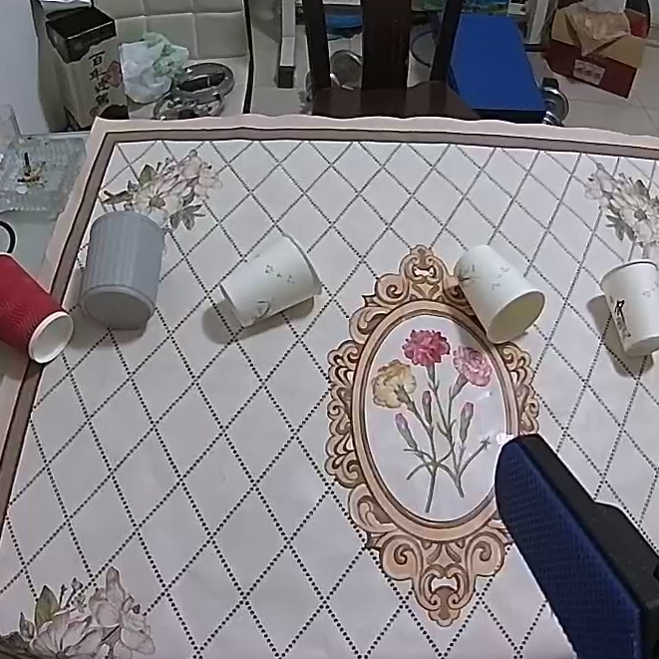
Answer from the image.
Input: If x were measured leftward from the right edge, which of the grey cup and the image centre would have the higher x, the object or the centre?
Output: The object
Input: If arms enter from the left and right edges of the photo and the nearer arm always does the grasp, should the left arm take the grey cup?
Output: Yes
